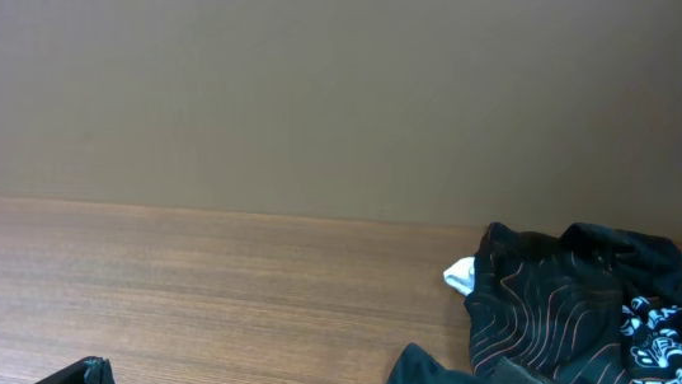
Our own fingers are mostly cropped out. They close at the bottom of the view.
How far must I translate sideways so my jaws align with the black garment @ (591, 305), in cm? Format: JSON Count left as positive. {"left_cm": -24.5}
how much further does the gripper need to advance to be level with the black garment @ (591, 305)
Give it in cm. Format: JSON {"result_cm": 22.1}
